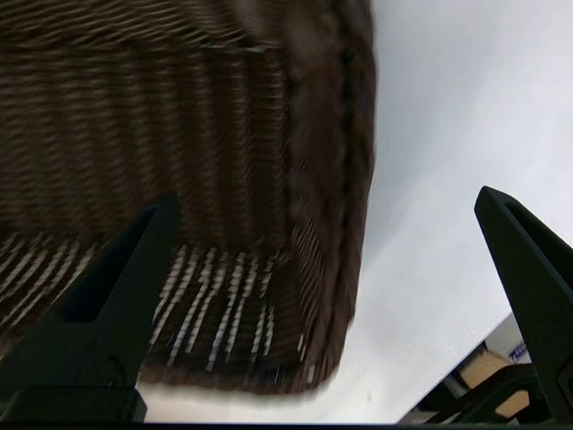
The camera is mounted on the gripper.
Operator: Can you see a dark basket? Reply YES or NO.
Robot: YES
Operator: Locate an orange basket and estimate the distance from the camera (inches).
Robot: Can't see any orange basket
